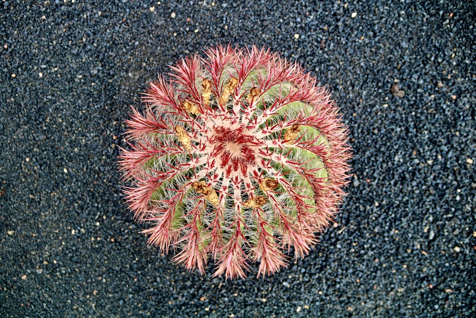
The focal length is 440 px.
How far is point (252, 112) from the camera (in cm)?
56.5
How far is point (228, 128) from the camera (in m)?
0.566
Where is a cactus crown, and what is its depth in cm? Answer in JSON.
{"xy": [235, 160], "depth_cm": 55.9}
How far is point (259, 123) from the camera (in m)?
0.569
